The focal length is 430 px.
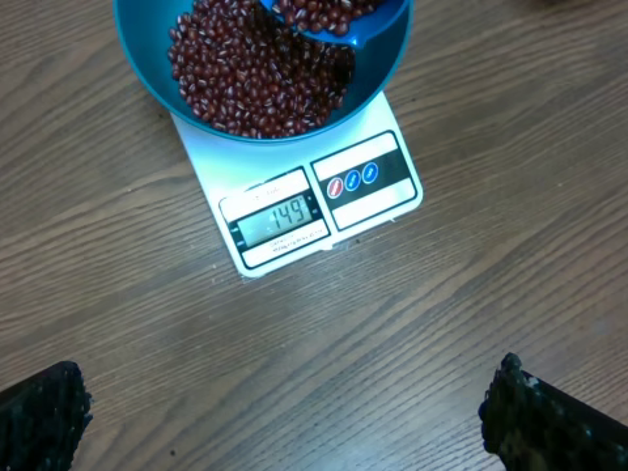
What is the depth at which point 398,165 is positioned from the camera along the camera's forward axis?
1.065 feet

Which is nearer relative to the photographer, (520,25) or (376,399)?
(376,399)

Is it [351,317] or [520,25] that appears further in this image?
[520,25]

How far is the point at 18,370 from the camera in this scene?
30.4cm

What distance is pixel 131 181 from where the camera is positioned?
32.2 cm

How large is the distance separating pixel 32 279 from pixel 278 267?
0.187 meters

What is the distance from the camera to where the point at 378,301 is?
13.24 inches

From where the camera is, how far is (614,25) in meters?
0.372

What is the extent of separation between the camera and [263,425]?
1.054 feet

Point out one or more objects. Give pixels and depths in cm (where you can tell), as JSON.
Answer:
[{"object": "beans", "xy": [247, 85], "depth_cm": 27.4}, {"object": "bowl", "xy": [156, 72]}]

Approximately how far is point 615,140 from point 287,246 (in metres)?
0.291

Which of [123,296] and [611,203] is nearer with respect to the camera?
[123,296]

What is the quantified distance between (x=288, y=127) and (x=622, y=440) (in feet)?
0.805

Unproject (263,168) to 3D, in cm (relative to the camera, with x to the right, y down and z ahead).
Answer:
(-3.7, -4.9, 31.1)

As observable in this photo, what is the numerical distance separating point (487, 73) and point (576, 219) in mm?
140

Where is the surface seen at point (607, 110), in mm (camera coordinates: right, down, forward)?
(247, -105, 366)

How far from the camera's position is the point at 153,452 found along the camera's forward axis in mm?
312

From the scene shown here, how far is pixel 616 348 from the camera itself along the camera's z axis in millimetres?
355
